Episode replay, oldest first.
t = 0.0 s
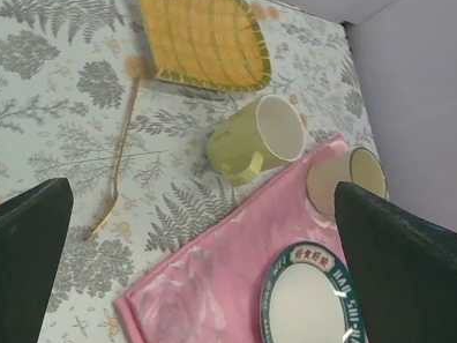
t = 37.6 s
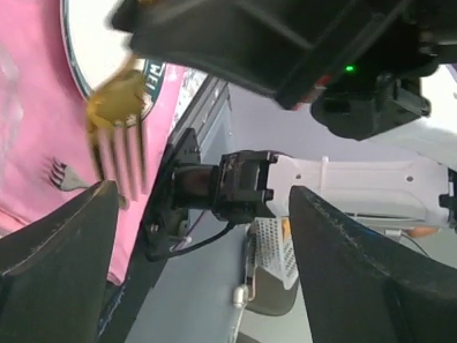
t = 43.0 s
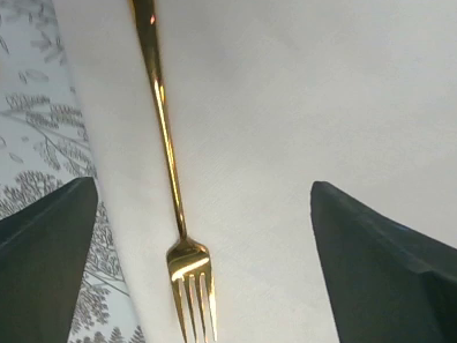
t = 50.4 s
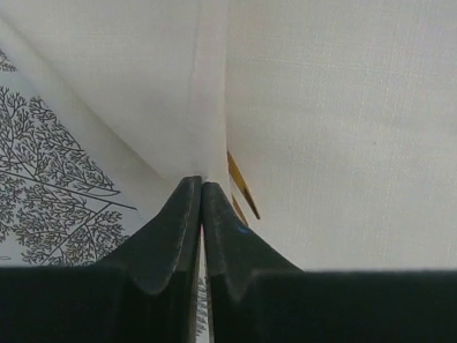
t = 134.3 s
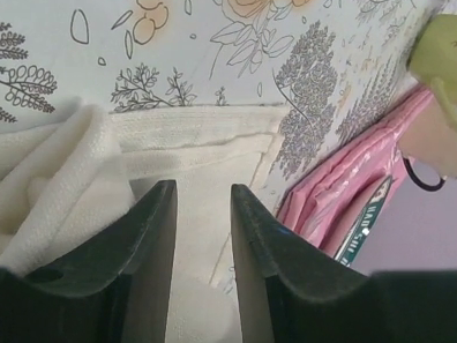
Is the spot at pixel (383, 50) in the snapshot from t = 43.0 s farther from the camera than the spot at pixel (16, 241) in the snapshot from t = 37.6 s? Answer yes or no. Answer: yes
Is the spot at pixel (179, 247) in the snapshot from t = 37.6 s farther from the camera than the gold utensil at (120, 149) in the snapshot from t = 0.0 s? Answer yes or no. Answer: yes
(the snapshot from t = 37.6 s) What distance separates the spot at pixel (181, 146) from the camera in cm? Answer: about 63.8 centimetres
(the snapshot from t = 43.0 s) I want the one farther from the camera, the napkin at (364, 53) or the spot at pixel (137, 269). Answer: the spot at pixel (137, 269)
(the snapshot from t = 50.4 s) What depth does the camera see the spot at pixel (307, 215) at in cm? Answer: about 19.1 centimetres
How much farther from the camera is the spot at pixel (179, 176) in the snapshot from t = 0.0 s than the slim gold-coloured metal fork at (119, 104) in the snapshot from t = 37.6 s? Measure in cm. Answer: 42.3 centimetres
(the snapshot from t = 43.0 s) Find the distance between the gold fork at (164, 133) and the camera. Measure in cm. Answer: about 21.0 centimetres
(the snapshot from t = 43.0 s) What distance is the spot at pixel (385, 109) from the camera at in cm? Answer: about 21.5 centimetres
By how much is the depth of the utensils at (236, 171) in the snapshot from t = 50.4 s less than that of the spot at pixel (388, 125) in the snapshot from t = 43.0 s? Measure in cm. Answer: 3.5 centimetres
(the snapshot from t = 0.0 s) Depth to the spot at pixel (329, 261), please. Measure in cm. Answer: about 66.3 centimetres
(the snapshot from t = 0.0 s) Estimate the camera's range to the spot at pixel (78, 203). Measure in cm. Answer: about 46.5 centimetres
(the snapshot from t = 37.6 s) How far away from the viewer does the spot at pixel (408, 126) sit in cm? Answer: about 32.0 centimetres
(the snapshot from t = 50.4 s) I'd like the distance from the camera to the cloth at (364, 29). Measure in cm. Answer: about 15.8 centimetres
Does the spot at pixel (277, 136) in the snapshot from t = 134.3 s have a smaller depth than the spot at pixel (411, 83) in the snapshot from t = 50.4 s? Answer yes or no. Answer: no
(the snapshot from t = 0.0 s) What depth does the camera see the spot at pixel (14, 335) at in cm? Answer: about 10.9 centimetres
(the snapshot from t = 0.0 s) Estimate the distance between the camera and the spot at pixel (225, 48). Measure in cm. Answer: about 66.4 centimetres
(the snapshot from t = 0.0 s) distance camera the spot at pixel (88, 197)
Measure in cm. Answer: about 47.4 centimetres
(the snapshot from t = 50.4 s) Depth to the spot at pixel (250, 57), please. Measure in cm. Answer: about 16.4 centimetres
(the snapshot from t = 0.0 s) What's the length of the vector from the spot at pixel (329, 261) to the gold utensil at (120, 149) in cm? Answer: about 34.2 centimetres
